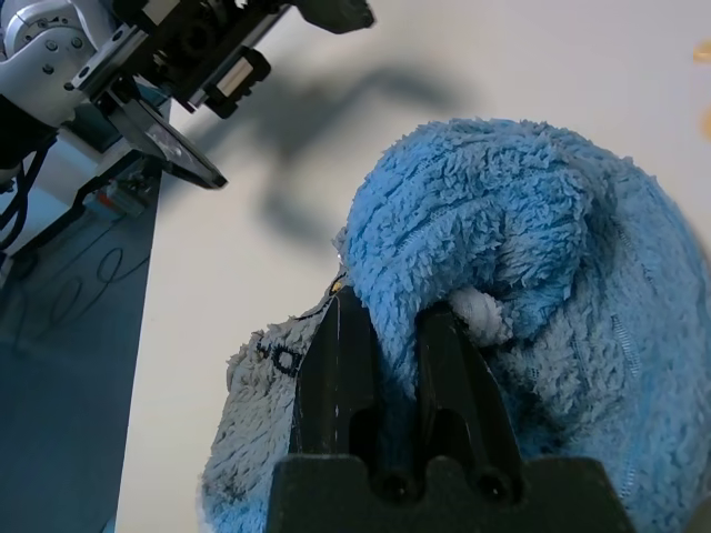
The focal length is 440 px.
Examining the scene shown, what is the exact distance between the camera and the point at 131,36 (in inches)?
7.41

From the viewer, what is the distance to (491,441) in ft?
0.248

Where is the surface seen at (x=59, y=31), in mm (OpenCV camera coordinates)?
(-150, -121, 224)

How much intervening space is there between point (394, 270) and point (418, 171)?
0.025 metres

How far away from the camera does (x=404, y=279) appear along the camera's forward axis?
0.327ft

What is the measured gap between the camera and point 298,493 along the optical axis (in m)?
0.062

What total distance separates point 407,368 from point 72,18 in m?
0.254

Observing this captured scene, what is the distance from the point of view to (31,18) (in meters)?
0.219

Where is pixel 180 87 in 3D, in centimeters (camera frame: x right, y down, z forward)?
(-8.0, -8.4, 20.5)

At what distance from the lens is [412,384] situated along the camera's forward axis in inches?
3.77

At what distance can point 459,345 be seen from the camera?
0.095 m

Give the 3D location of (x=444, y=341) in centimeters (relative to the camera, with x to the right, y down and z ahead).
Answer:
(2.1, 1.7, 9.7)

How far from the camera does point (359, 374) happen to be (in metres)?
0.087

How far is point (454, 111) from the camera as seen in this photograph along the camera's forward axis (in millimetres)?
179
